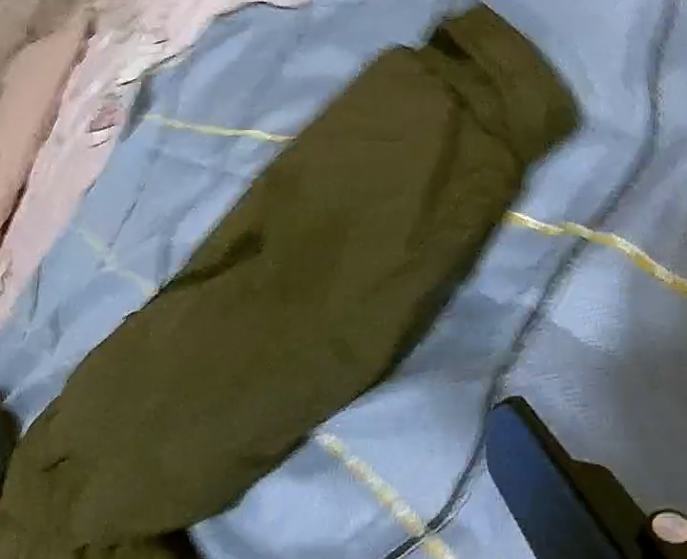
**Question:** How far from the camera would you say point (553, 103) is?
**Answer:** Around 10.6 inches

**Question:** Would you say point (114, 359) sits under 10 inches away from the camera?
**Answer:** Nope

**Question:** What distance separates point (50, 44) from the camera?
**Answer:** Around 45.9 inches

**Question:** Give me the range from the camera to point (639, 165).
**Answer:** Around 9.6 inches

